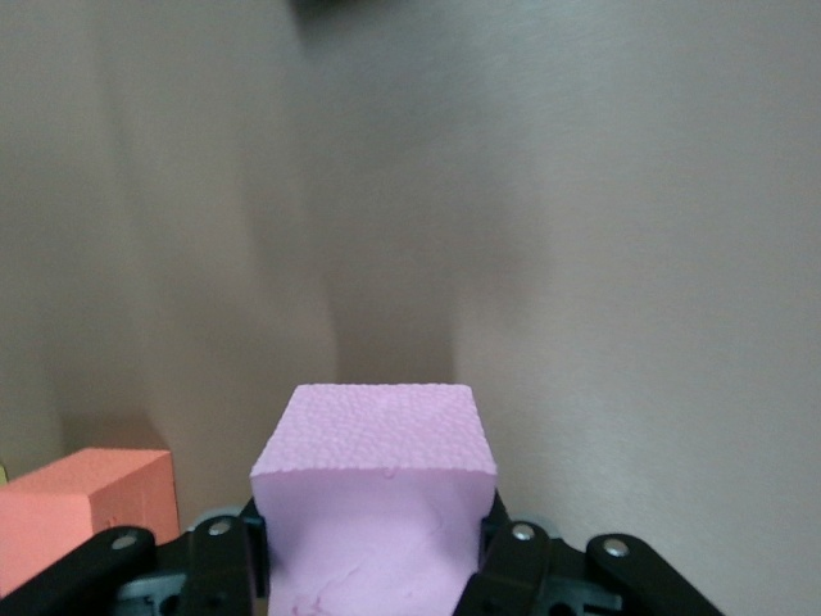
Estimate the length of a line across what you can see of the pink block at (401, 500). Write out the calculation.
Real span ≈ 5.7 cm
Edge pixels: (255, 500), (491, 500)
Apparent span = 491 - 255 = 236 px
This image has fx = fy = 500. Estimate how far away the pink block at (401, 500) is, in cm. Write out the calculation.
Depth = focal length * real span / apparent span = 500 * 5.7 / 236 = 12.1 cm
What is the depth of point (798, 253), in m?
0.21
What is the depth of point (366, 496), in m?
0.12
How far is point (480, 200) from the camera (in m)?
0.24
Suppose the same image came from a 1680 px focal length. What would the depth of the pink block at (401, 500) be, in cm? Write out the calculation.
Depth = focal length * real span / apparent span = 1680 * 5.7 / 236 = 40.6 cm
